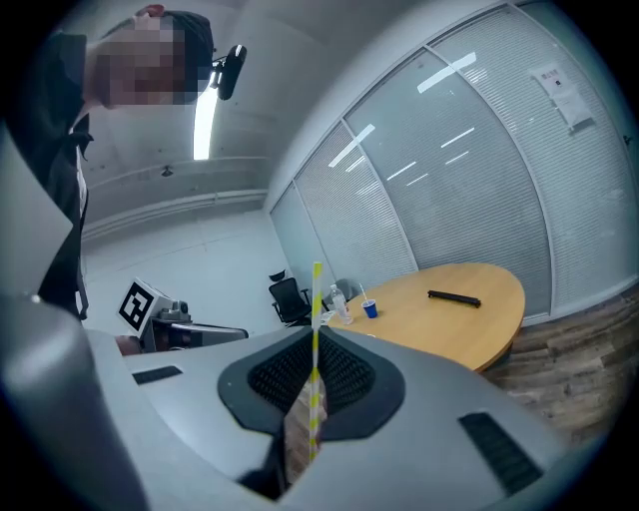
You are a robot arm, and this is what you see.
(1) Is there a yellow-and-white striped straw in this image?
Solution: Yes
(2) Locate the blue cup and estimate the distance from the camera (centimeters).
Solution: [369, 309], 71.2 cm
